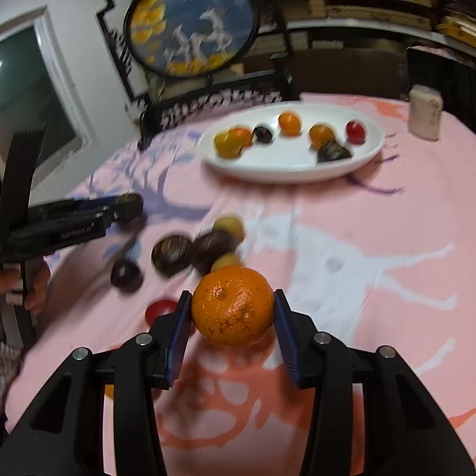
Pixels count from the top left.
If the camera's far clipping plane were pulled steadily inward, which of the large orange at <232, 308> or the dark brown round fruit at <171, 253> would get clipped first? The dark brown round fruit.
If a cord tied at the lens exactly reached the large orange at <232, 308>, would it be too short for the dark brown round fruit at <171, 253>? Yes.
